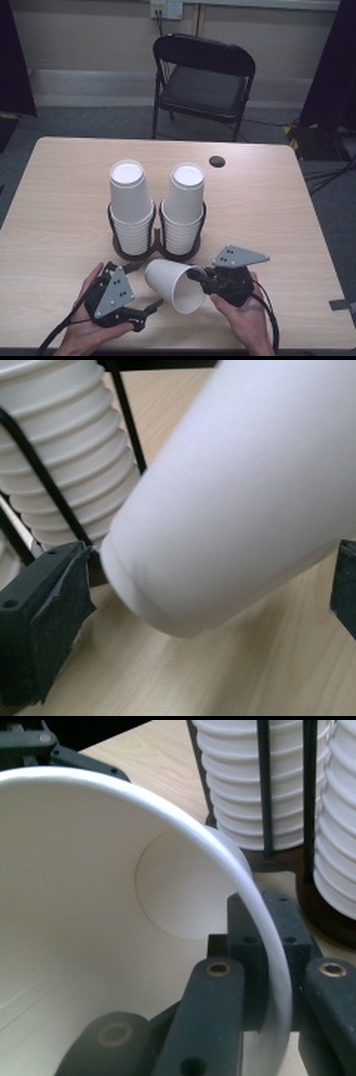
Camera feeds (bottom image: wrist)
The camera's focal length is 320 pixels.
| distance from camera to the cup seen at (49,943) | 0.136 metres |
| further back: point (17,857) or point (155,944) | point (155,944) |
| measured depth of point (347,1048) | 0.048 metres |
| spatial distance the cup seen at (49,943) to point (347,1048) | 0.117 metres |
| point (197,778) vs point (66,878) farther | point (197,778) |
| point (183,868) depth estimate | 0.161 metres |
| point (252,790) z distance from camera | 0.197 metres |
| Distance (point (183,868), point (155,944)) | 0.043 metres |
